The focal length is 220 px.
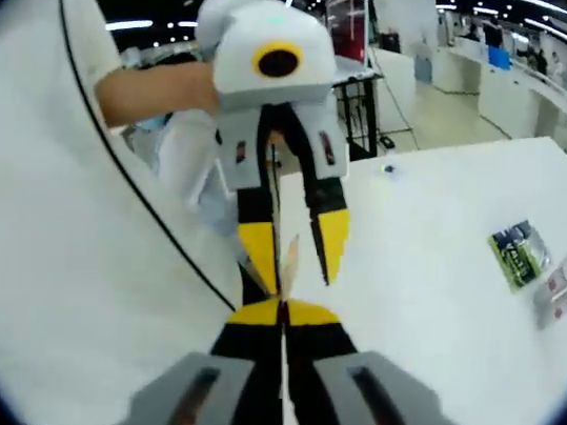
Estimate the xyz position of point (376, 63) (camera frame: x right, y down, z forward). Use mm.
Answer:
(745, -1184, 1354)

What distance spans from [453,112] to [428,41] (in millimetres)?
1517

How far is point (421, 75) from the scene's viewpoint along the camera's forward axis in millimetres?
2727

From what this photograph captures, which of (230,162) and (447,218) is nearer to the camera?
(230,162)

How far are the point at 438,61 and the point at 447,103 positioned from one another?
0.819 meters

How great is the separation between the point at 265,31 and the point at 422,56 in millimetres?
4252

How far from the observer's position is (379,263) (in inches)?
12.03

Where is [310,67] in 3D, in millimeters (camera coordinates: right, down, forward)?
(14, -75, 97)

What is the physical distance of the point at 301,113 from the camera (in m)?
0.131

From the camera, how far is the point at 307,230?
383 mm

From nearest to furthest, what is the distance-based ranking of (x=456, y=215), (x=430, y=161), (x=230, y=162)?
(x=230, y=162)
(x=456, y=215)
(x=430, y=161)

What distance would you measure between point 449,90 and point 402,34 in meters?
1.440

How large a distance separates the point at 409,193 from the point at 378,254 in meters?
0.157

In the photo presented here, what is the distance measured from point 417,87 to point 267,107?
372.4cm

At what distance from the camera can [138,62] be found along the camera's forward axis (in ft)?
10.630

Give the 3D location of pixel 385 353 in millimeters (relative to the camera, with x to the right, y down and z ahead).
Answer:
(127, 180, 214)

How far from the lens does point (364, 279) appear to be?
0.971 feet

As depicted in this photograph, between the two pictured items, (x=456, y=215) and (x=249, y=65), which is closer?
(x=249, y=65)

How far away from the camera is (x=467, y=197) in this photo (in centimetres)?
33.1

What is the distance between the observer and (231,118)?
13.1 cm

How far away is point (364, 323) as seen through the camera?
9.90 inches

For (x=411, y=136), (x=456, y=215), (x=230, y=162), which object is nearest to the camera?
(x=230, y=162)

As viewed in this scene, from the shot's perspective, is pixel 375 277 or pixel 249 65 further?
pixel 375 277
